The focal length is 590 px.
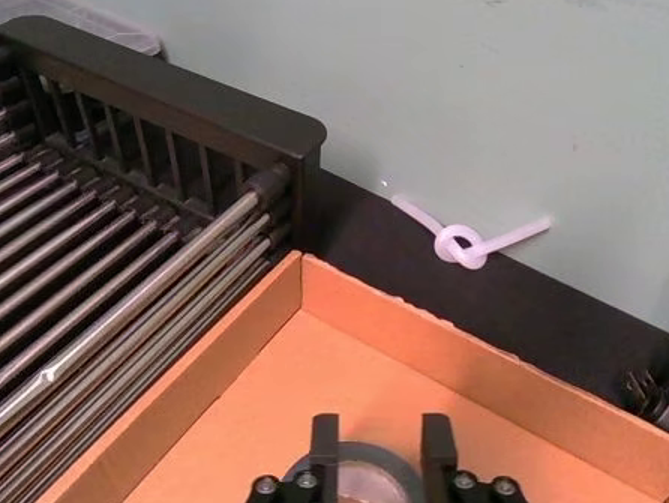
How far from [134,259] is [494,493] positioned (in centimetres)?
24.8

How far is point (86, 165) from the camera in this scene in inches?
14.69

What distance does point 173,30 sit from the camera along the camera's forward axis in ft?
1.376

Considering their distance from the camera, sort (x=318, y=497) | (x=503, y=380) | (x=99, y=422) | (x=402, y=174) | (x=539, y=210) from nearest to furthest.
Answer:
(x=318, y=497)
(x=99, y=422)
(x=503, y=380)
(x=539, y=210)
(x=402, y=174)

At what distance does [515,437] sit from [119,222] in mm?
243

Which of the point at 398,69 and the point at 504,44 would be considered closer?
the point at 504,44

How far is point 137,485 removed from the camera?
0.247m

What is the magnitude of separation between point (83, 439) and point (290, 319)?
116 mm

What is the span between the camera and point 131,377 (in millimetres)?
235

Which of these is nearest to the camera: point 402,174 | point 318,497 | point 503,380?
point 318,497

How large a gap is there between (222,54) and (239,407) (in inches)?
9.59

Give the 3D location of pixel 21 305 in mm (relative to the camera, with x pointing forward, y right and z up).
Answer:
(306, -159, -28)

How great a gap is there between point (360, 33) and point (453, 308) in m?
0.158

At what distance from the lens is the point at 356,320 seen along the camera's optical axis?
0.296 m

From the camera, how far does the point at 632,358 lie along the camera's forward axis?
0.296m

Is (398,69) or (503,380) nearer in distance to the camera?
(503,380)

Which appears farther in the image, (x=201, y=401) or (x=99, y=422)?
(x=201, y=401)

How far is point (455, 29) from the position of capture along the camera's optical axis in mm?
287

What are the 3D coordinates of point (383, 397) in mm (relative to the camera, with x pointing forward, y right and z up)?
(280, 23, -69)

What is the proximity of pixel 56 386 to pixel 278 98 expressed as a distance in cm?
25.0

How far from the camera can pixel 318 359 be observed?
0.295m

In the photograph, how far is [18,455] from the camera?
0.639 feet

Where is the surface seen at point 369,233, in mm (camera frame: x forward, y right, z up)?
(361, 22, 11)
